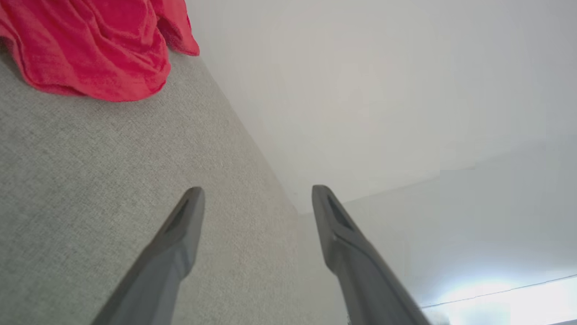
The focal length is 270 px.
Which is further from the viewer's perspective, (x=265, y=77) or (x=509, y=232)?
(x=509, y=232)

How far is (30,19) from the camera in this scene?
12.9 cm

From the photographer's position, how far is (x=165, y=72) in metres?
0.223

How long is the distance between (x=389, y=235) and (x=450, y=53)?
0.639 m

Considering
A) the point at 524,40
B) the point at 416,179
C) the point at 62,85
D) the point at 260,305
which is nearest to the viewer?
the point at 62,85

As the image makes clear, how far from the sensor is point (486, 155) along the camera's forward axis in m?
0.761

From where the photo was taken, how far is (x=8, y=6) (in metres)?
0.121

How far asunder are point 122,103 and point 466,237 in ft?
3.675

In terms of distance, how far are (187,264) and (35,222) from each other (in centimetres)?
10.4

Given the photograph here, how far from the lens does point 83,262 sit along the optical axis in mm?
136

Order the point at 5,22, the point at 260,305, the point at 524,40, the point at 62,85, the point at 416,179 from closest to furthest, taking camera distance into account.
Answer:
the point at 5,22
the point at 62,85
the point at 260,305
the point at 524,40
the point at 416,179

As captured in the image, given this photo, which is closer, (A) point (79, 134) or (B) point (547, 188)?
(A) point (79, 134)

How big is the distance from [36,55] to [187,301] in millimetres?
184

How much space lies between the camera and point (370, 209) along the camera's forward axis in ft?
2.955

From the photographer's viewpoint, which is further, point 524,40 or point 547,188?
point 547,188

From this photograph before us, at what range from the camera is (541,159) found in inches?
30.47

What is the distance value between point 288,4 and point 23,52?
1.542 feet

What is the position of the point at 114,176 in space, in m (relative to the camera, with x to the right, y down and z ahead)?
(-0.114, 0.010, 0.166)

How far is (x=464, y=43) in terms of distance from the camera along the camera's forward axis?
0.559m

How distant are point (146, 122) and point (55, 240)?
0.110m

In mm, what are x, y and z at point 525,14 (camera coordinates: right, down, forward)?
(453, -281, 522)

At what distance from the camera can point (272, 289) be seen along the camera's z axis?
1.011ft

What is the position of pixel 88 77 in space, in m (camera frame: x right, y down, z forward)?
(-0.129, -0.055, 0.159)
